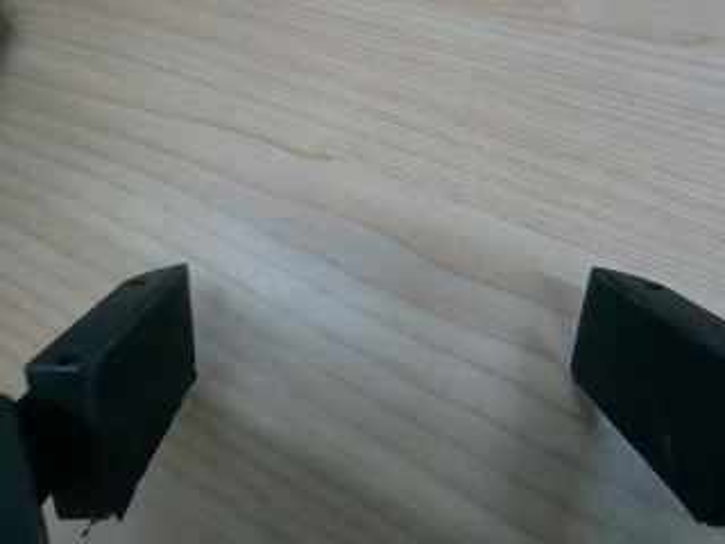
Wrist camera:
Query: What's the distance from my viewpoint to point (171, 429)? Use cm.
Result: Estimated at 9.7 centimeters.
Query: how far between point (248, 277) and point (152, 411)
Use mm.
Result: Roughly 45 millimeters.
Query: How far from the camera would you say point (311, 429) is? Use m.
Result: 0.098 meters, roughly.
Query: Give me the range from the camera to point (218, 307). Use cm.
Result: That's 11.1 centimeters.
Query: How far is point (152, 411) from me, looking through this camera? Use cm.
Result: It's roughly 7.4 centimeters from the lens.
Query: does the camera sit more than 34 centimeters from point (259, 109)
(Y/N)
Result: N.
